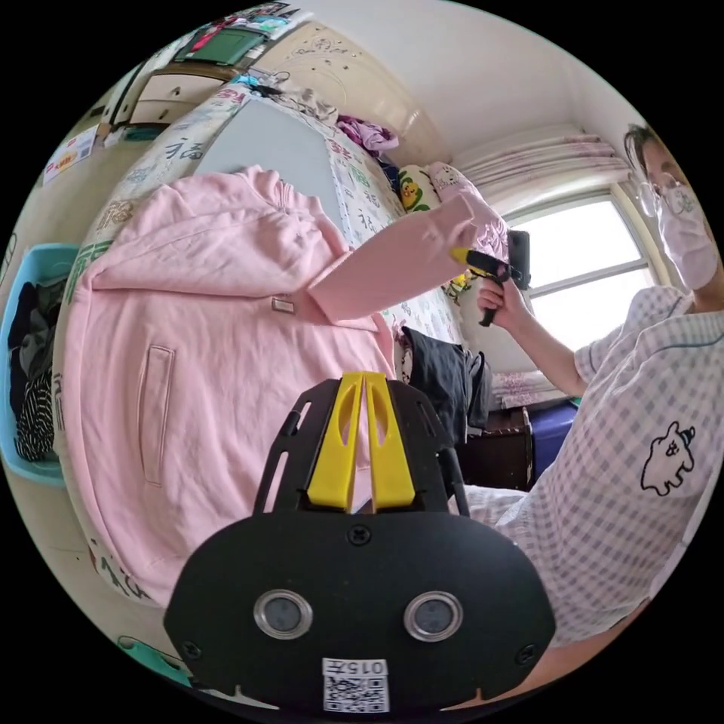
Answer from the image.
the spot at (304, 499) z distance from camera - 2.4 inches
closer: the spot at (462, 424) or the spot at (350, 320) - the spot at (350, 320)
real distance the spot at (317, 184) to the spot at (339, 219) - 6.3 inches
farther-by the spot at (326, 309) vs the spot at (217, 395) - 6.0 inches
distance camera to the spot at (339, 219) - 23.0 inches
est. distance the spot at (462, 424) to the spot at (217, 395) - 31.5 inches
